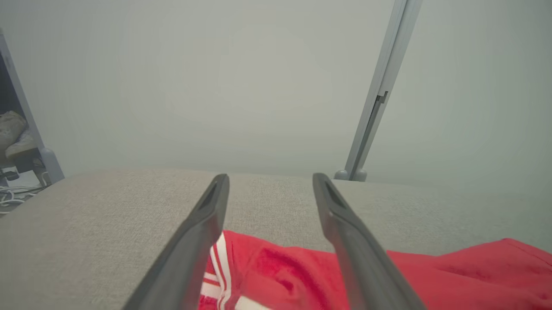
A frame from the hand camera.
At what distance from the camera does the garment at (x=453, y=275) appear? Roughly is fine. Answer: Approximately 0.19 m.
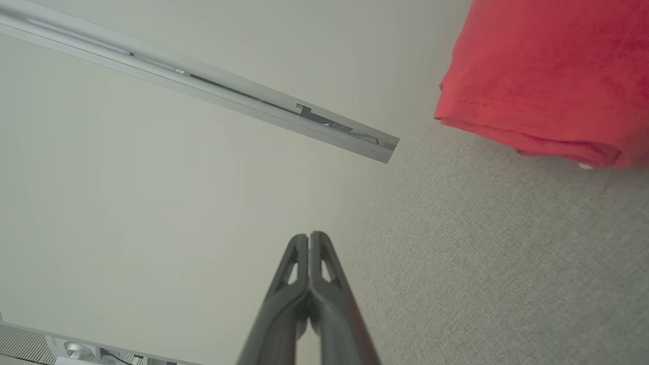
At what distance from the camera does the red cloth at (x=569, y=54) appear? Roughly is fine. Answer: Approximately 0.18 m.
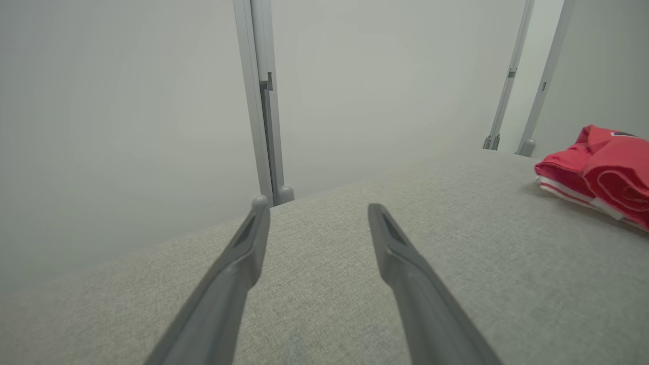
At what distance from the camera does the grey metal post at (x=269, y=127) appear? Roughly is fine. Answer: Approximately 0.55 m.
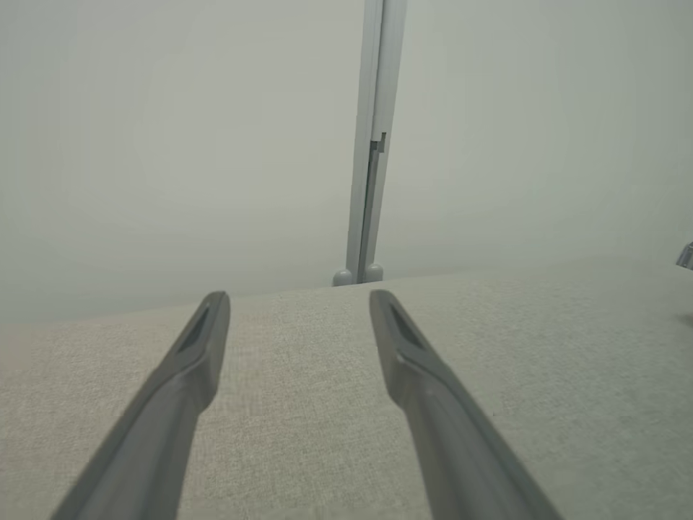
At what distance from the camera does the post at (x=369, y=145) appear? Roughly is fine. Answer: Approximately 0.66 m.
